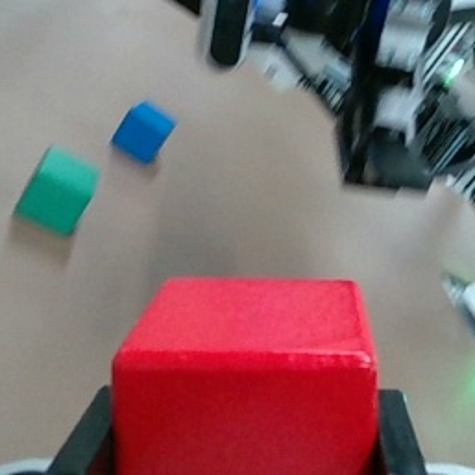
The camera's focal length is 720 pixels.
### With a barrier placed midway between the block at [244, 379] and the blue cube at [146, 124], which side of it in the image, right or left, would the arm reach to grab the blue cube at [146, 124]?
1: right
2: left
2

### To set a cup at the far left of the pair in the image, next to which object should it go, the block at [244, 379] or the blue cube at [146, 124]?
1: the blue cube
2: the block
1

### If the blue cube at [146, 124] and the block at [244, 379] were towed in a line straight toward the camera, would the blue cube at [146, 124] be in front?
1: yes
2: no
2

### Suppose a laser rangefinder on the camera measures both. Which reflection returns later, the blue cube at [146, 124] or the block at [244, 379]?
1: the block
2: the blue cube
2

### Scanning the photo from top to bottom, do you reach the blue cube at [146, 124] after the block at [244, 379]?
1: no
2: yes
1

